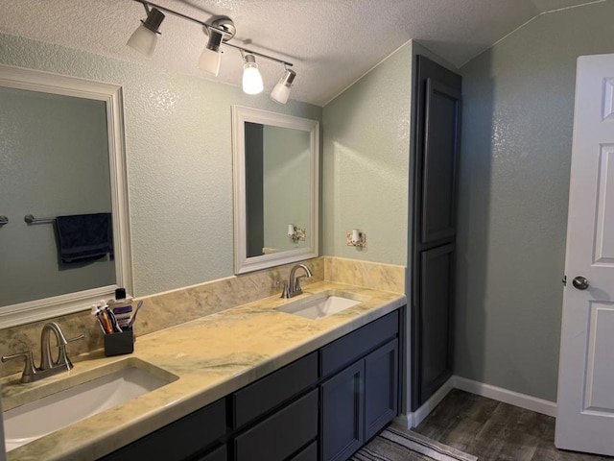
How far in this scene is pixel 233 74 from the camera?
198cm

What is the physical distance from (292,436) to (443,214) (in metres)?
1.58

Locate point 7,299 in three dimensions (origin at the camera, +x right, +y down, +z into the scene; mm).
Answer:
(-1001, 229, 1400)

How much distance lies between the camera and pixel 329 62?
2168mm

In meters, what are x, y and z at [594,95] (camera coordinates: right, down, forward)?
(1.39, -0.65, 2.03)

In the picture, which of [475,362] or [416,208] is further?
[475,362]

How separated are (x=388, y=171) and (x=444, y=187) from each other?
45 centimetres

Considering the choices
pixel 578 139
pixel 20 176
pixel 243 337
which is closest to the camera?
pixel 20 176

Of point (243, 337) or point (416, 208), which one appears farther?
point (416, 208)

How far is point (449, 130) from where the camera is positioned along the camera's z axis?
2.56 m

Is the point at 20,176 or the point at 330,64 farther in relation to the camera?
the point at 330,64

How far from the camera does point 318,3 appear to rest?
1705 mm

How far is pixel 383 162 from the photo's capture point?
7.75 feet

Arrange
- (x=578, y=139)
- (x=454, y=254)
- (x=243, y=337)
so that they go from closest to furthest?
1. (x=243, y=337)
2. (x=578, y=139)
3. (x=454, y=254)

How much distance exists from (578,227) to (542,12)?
1.24 m

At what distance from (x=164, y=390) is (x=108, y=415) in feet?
0.57

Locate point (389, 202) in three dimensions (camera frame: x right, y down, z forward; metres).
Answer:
(0.46, -0.16, 2.36)

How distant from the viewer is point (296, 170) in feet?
8.31

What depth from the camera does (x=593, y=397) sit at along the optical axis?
2.16 meters

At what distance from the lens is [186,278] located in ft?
6.38

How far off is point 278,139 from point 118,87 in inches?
37.0

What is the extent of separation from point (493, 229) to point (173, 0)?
2.18 metres

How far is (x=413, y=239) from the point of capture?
2.34 meters
